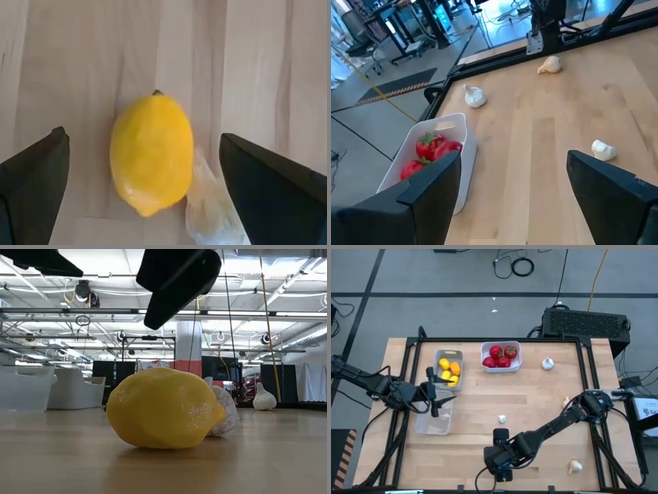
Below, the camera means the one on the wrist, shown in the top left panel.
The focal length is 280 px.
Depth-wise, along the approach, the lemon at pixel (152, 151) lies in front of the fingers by 0.026 metres.
